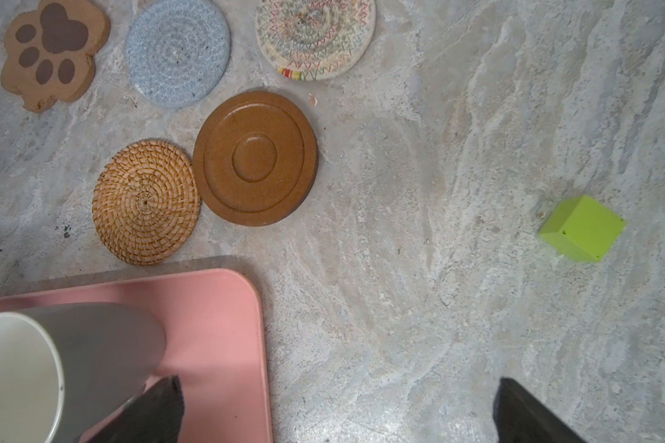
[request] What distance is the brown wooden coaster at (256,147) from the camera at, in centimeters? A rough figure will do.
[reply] 28 centimeters.
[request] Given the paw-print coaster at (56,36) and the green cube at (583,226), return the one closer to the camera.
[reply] The green cube.
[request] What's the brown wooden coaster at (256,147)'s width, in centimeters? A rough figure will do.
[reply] 11 centimeters.
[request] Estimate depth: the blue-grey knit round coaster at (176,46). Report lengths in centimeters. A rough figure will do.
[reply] 31 centimeters.
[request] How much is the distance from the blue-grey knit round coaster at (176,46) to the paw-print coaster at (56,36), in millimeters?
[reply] 142 millimeters.
